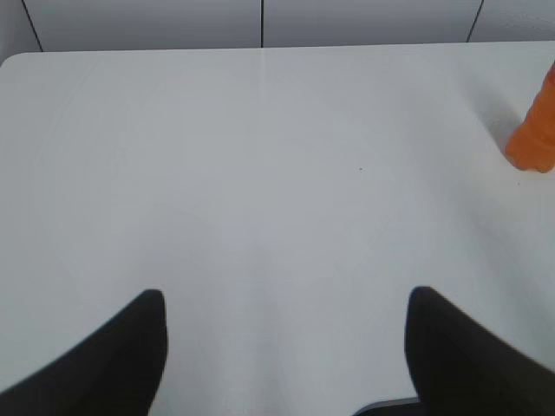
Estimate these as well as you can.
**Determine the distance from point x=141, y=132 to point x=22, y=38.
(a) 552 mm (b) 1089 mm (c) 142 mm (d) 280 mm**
(d)

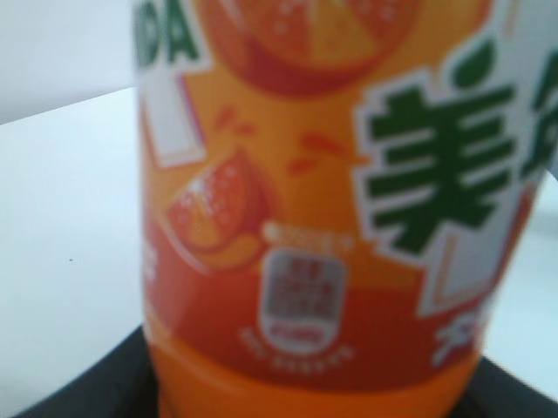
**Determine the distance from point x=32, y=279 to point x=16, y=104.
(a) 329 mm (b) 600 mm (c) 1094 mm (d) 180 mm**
(a)

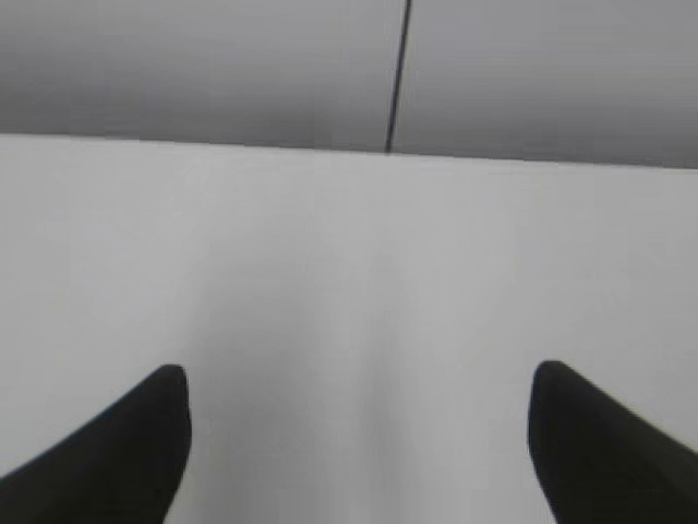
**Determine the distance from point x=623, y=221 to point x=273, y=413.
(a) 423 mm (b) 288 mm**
(b)

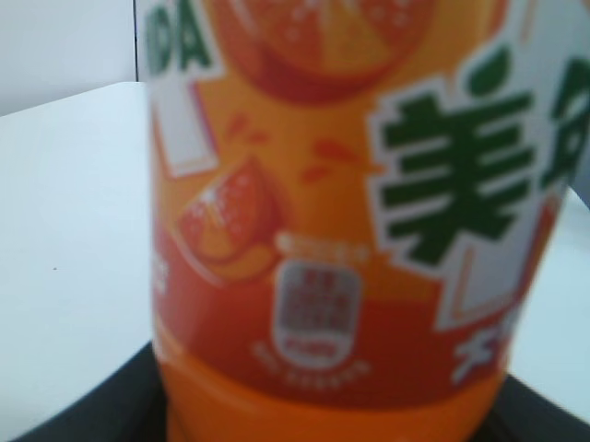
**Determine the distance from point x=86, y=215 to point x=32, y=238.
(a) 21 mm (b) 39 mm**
(b)

